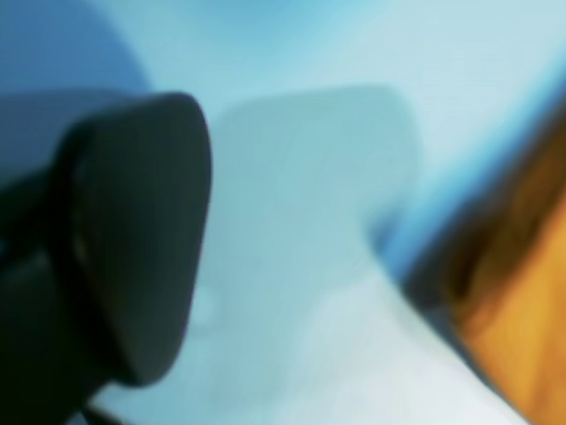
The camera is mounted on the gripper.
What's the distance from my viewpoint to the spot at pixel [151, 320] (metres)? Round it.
0.09 m.
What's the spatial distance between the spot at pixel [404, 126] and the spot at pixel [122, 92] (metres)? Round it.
0.06 m.
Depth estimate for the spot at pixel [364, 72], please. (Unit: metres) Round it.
0.14 m.
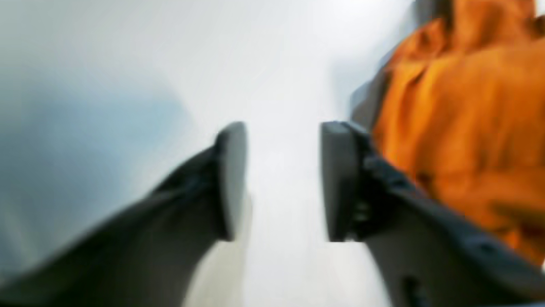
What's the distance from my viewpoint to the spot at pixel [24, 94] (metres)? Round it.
0.16 m.
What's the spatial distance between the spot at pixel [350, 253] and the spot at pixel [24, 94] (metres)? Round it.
0.21 m.
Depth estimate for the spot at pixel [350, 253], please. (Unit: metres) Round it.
0.18 m.
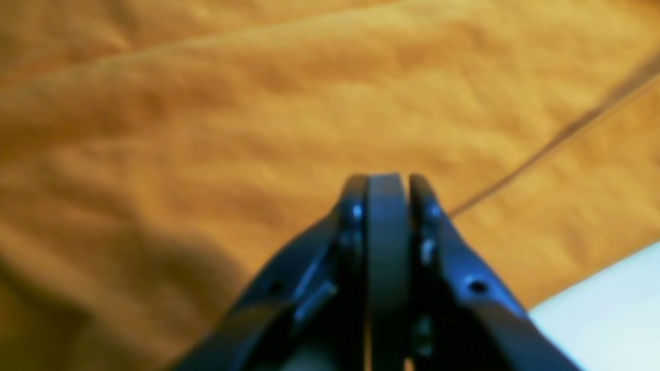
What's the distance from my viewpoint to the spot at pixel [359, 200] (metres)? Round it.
0.11 m.
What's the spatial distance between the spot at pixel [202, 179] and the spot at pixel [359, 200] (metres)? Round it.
0.07 m.
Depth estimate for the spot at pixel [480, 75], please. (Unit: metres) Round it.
0.19 m.
